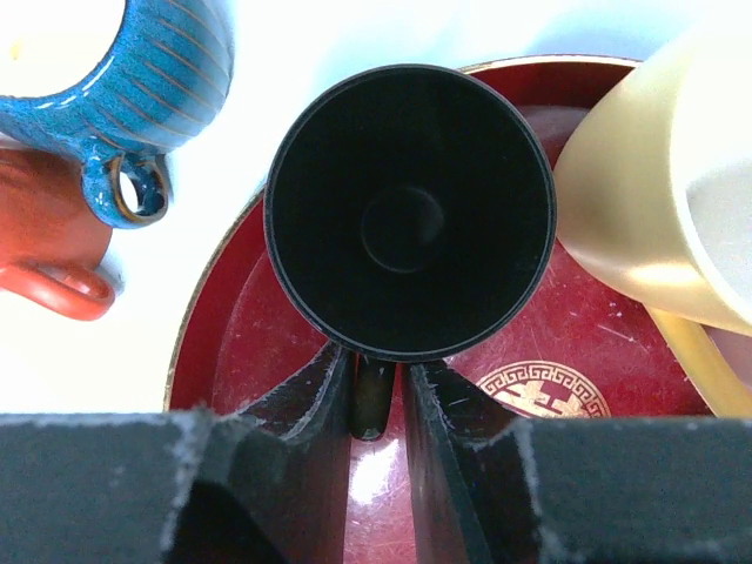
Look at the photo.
Imagine a barrier running down the left edge of the frame. Which would be nearer to it sideways, the cream mug @ (646, 200) or the black mug @ (410, 212)?
a: the black mug b: the cream mug

a

If I tell someone standing where the camera is to look right of the black mug @ (410, 212) to find the cream mug @ (646, 200), is that correct advice?
a: no b: yes

b

If the camera fired its flash, would the cream mug @ (646, 200) catch more of that light than the black mug @ (410, 212)?
a: no b: yes

b

